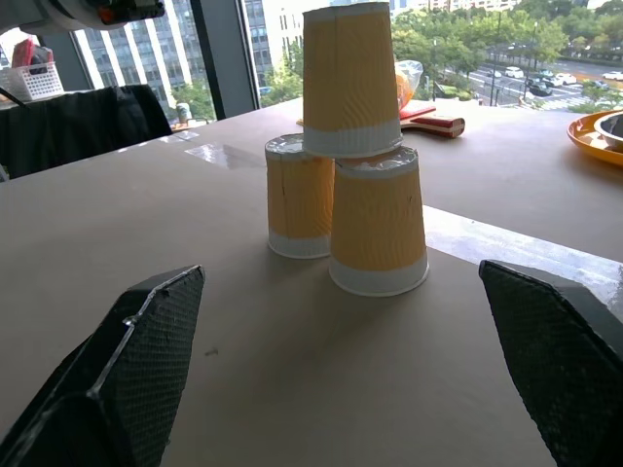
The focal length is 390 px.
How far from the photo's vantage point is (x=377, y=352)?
0.215 metres

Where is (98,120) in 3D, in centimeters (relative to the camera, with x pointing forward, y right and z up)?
(90.7, -49.3, 27.3)

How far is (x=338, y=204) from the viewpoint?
9.96 inches

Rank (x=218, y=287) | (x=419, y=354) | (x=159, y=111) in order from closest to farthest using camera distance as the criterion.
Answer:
(x=419, y=354)
(x=218, y=287)
(x=159, y=111)

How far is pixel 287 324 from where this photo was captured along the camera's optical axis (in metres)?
0.245

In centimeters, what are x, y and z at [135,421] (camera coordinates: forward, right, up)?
(6.5, -2.9, -3.2)

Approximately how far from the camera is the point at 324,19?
21.2cm

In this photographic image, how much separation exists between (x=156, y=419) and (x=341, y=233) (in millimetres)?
196

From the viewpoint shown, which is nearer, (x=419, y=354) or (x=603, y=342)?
(x=603, y=342)

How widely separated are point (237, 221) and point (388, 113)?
7.92 inches

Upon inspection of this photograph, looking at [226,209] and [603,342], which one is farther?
[226,209]

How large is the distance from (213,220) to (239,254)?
8.2 centimetres

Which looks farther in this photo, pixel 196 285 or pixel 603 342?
pixel 196 285

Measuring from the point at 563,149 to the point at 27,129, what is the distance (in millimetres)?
1019

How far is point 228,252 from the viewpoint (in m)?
0.336

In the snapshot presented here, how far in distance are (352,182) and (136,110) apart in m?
0.869

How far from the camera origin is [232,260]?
323 mm

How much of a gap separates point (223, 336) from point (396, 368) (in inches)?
4.28

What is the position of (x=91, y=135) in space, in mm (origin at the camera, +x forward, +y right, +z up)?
(905, -509, 236)

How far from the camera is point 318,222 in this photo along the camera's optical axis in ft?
0.980

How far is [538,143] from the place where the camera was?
47.8 centimetres

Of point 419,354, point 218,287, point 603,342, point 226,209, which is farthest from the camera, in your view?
point 226,209

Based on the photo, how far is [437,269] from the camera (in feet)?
0.881
